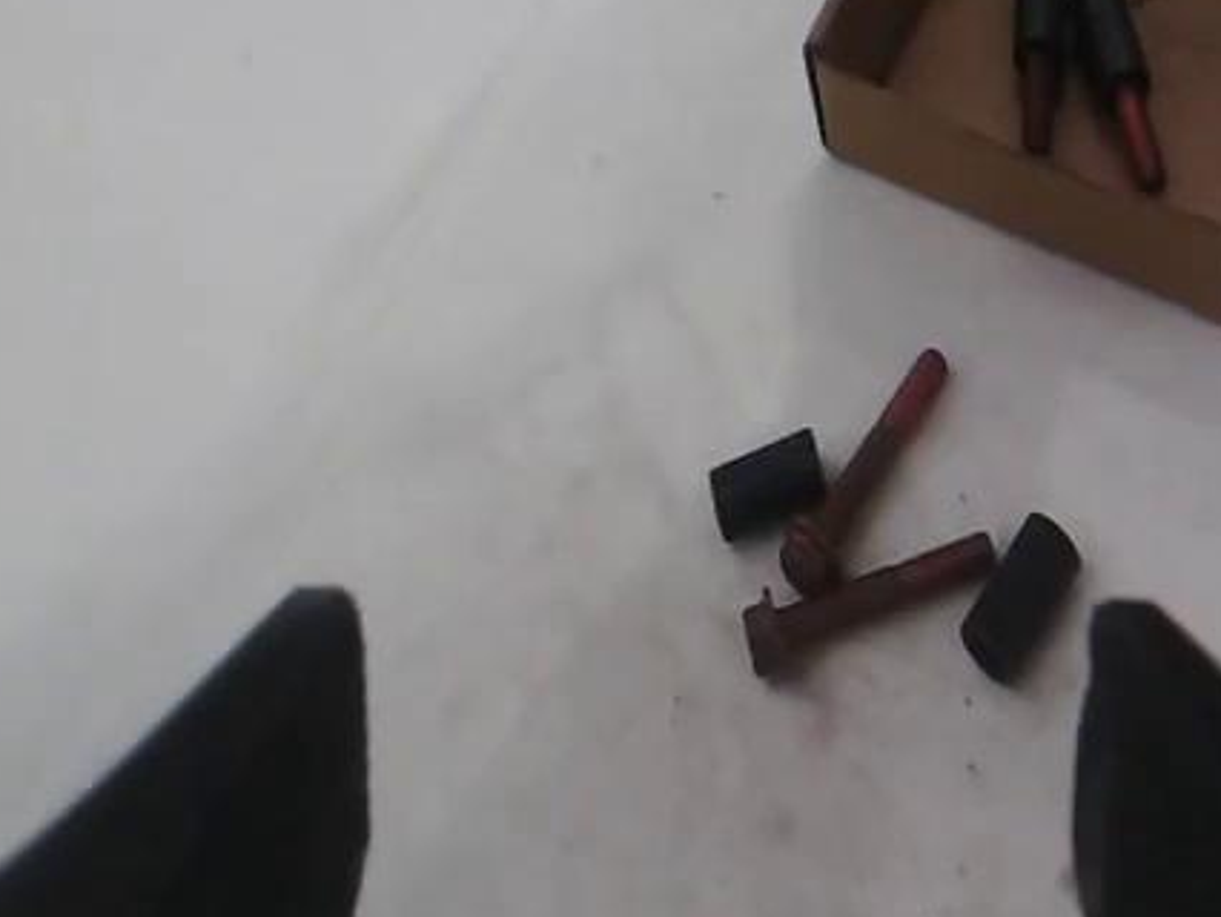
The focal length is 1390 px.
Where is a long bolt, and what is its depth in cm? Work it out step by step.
Position in the image: (812, 537)
Edges: (794, 587), (923, 351)
Size in pixels = sqrt((923 - 794)**2 + (587 - 351)**2) = 269 px
Actual size ~ 7.5 cm
Distance = focal length * actual size / size in pixels = 1390 * 7.5 / 269 = 38.8 cm
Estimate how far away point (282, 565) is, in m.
0.40
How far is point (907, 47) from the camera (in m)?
0.45
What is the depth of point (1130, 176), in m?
0.40
